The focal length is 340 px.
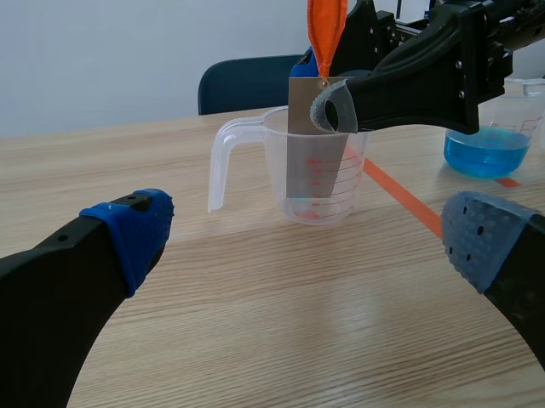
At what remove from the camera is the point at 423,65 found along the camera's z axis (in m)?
0.158

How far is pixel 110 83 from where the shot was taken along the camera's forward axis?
1.066 meters

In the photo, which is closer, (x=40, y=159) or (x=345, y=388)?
(x=345, y=388)

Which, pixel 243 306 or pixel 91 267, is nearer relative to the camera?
pixel 91 267

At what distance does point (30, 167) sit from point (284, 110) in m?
0.360

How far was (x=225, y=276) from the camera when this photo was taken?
24.0 centimetres

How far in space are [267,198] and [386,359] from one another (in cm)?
19.5

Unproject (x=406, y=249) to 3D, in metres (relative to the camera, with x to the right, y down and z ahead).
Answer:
(0.101, 0.031, 0.257)

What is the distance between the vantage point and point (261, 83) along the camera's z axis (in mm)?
698

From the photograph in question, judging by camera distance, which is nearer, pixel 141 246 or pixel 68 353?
pixel 68 353

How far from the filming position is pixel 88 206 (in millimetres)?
339

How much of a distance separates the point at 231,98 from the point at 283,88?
0.374ft

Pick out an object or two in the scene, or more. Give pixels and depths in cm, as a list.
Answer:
- cup (355, 170): 26.2 cm

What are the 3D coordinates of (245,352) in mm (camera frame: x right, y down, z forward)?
(-17, 80, 186)

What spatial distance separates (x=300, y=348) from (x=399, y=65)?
0.158m

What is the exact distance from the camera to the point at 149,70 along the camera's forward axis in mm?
1112

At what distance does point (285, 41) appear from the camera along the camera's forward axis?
162.4 centimetres

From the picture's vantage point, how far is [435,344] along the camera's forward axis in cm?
18.5
